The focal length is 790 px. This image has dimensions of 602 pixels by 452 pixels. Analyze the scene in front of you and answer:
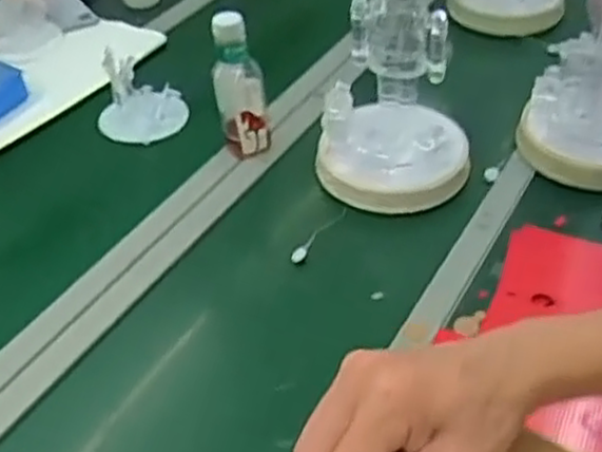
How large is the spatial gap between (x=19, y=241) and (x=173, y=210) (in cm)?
23.3

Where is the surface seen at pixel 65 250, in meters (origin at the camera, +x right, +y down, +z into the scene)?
(-0.336, 0.036, 1.183)

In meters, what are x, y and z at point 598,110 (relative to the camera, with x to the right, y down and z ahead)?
(0.413, -0.160, 1.055)

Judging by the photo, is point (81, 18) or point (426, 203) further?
point (81, 18)

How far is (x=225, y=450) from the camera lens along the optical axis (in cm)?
91.9

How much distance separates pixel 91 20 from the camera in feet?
4.97

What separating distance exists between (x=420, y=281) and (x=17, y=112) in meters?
0.67

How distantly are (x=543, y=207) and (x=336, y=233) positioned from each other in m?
0.28

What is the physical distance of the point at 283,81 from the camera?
1.75 meters

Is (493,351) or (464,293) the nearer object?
(493,351)

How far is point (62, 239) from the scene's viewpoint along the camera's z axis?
3.874 ft

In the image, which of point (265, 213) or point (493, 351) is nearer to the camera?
point (493, 351)

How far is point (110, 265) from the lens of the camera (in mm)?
1046

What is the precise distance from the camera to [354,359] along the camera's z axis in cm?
35.7

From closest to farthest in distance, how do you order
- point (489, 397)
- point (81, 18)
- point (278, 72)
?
point (489, 397) → point (81, 18) → point (278, 72)

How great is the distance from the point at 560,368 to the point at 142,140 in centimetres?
95.9

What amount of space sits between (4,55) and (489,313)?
950 mm

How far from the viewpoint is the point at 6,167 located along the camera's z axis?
3.815 feet

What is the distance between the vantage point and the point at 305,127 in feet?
3.92

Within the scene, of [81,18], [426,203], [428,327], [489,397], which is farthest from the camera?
[81,18]

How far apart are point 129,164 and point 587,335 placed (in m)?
0.95

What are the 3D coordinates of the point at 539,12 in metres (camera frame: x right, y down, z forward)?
(0.414, -0.371, 1.327)

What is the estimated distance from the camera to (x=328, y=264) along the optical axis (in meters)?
0.97
